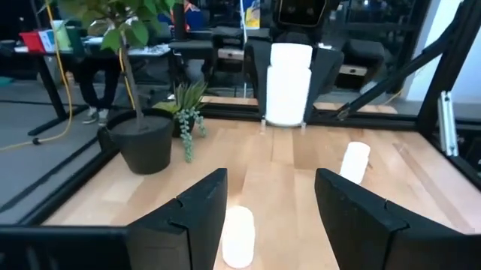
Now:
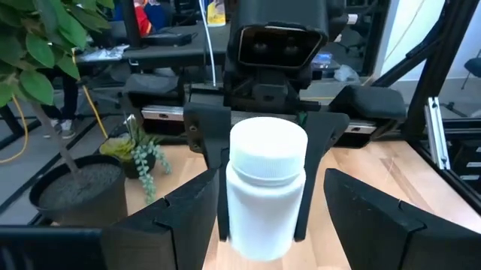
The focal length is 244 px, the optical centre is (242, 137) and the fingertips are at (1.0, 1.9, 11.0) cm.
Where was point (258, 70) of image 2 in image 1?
[290, 28]
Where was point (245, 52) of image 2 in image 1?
[283, 13]
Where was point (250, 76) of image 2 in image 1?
[285, 31]
